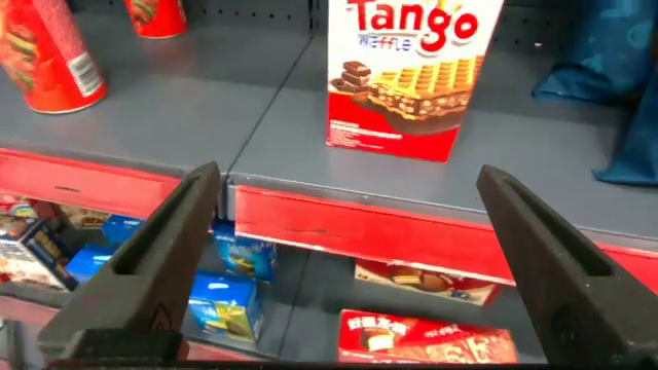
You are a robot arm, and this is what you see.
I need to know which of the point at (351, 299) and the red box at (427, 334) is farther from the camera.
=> the point at (351, 299)
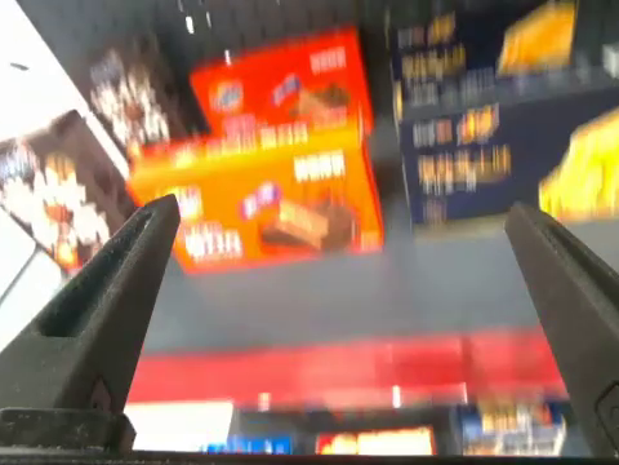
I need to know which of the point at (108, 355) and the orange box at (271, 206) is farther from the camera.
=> the orange box at (271, 206)
